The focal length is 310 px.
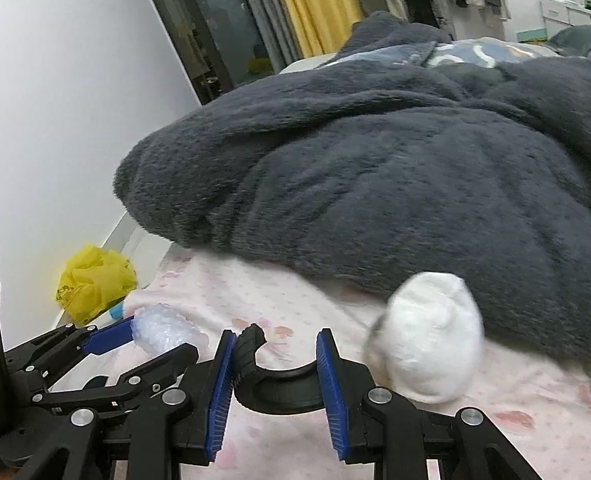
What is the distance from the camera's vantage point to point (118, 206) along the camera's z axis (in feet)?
4.375

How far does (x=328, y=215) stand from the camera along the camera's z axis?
0.238 m

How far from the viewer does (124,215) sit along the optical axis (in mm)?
1359

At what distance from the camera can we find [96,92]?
1.193 meters

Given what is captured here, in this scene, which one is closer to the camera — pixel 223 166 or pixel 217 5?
pixel 223 166

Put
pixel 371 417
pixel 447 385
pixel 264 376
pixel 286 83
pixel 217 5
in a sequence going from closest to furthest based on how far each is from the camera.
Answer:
pixel 371 417
pixel 264 376
pixel 447 385
pixel 286 83
pixel 217 5

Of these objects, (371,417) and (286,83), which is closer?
(371,417)

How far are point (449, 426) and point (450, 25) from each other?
1.955 meters

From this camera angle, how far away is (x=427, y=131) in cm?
23.8

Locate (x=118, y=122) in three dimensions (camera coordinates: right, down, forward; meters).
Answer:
(-0.907, -0.631, 1.357)

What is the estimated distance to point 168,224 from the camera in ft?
1.017

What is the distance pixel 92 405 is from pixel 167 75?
87.29 inches

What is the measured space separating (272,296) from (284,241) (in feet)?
0.158

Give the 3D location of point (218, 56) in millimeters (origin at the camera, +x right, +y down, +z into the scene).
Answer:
(-536, -1349, 1949)

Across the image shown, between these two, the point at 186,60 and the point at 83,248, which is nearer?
the point at 83,248

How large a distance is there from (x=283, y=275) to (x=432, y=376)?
0.548 ft

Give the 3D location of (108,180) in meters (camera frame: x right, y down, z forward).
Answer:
(-0.884, -0.297, 1.280)

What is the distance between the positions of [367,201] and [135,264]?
1213 mm

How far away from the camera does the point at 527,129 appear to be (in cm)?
20.6

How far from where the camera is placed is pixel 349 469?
0.475 ft

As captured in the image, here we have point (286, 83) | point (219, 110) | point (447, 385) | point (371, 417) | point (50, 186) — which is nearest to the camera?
point (371, 417)

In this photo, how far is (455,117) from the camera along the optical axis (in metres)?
0.241

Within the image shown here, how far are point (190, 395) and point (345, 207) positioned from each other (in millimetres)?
184
